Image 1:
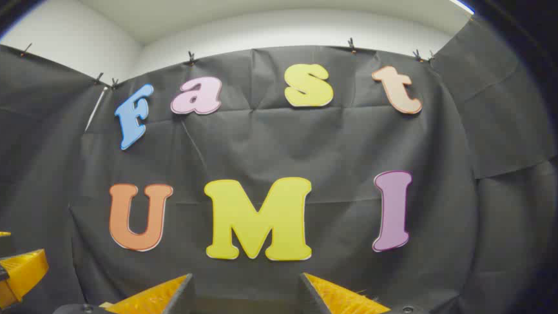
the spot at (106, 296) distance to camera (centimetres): 50.5
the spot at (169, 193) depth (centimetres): 70.0
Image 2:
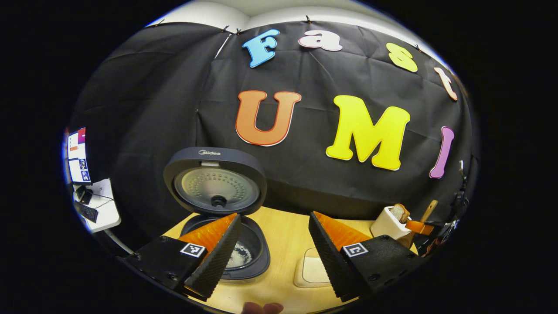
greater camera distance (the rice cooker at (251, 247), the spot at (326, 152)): spot at (326, 152)
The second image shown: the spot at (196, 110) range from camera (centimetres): 65.1
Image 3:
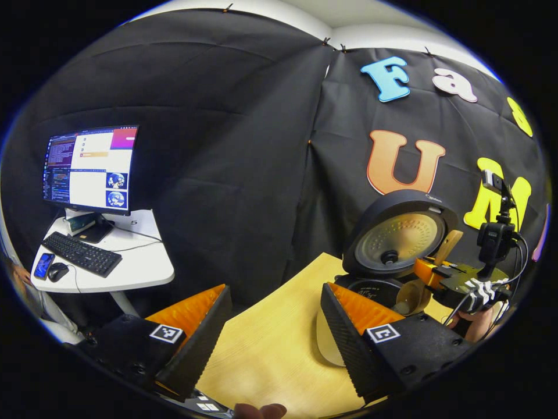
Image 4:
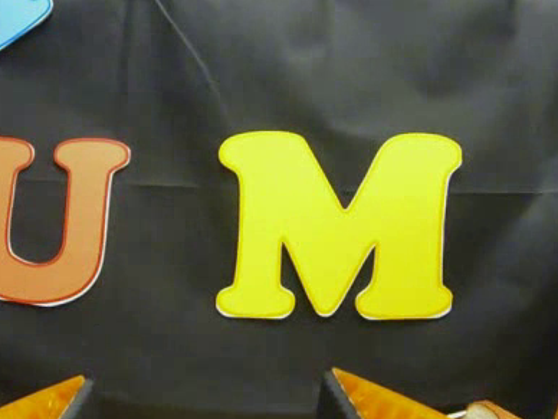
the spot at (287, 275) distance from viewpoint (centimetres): 59.5
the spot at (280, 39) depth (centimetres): 59.1
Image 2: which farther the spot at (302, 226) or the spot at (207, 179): spot at (302, 226)
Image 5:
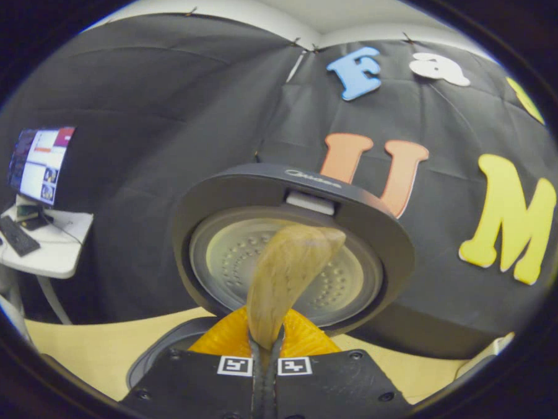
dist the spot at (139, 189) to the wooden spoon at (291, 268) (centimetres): 96.4
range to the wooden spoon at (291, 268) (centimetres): 8.9
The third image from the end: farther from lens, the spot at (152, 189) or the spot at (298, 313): spot at (152, 189)
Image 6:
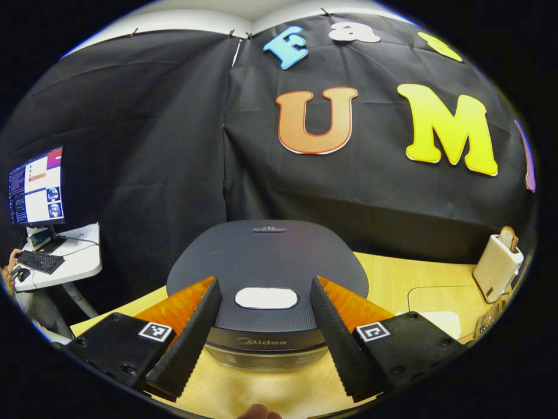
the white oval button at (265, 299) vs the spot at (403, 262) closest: white oval button at (265, 299)
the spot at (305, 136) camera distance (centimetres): 57.2
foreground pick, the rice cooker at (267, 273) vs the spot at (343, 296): spot at (343, 296)
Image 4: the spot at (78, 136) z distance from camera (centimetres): 61.9
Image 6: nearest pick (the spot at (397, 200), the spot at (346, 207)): spot at (397, 200)
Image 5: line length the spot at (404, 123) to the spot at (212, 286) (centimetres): 69.0
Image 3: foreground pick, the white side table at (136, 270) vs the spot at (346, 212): white side table at (136, 270)
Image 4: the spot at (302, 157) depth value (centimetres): 58.5
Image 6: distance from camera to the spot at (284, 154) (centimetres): 62.3
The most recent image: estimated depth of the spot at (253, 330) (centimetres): 10.6
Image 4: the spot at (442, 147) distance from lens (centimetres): 57.3
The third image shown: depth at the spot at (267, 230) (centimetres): 83.4
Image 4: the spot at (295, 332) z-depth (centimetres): 59.4
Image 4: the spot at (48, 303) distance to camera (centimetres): 59.0
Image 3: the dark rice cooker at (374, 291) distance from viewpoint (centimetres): 34.0
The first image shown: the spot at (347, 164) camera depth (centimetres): 70.4
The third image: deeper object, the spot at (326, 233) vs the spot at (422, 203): spot at (326, 233)
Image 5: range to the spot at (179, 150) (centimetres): 74.1
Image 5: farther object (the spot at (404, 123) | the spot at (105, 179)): spot at (105, 179)
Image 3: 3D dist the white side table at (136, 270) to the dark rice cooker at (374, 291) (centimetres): 56.1
